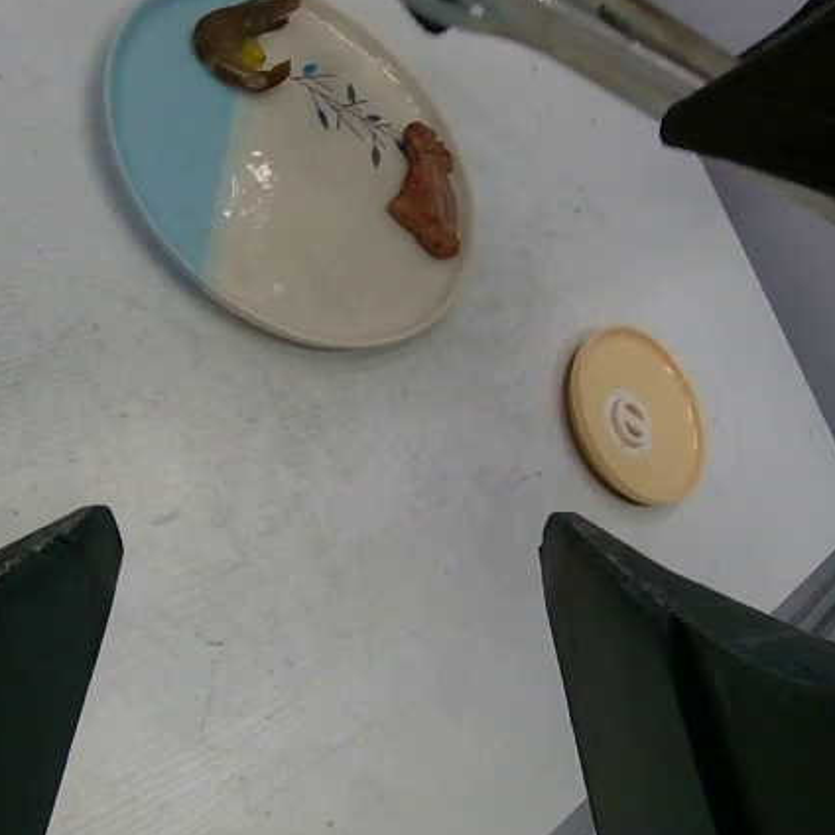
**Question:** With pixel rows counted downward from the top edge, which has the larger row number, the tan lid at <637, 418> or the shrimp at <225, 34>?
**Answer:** the tan lid

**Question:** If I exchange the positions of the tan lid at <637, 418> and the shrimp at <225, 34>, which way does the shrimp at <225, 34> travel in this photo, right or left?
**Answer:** right

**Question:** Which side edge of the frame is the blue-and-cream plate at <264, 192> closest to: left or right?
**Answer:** left

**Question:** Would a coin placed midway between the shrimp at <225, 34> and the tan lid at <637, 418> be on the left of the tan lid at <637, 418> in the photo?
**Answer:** yes

